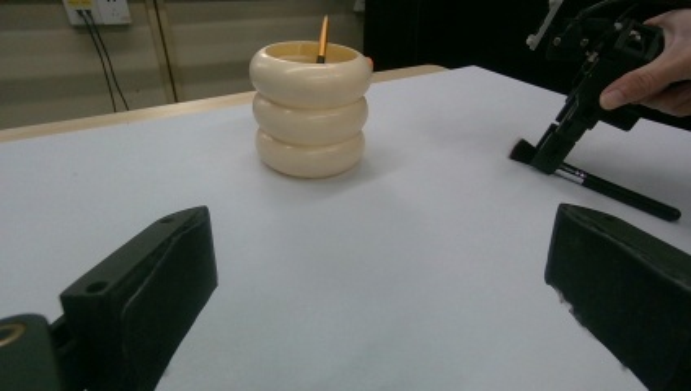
- Pixel (x=621, y=282) is how far from the camera, in cm? A rough figure will do.
- Depth: 7 centimeters.
- Which object has the greater depth, pixel (x=463, y=370) or pixel (x=339, y=258)?
- Looks like pixel (x=339, y=258).
- Compute the depth of pixel (x=341, y=292) in camera coordinates. Measure in cm. A rough figure will do.
- The camera is 21 centimeters from pixel (x=341, y=292).
- closer one? pixel (x=644, y=274) / pixel (x=395, y=166)
- Pixel (x=644, y=274) is the nearer one.
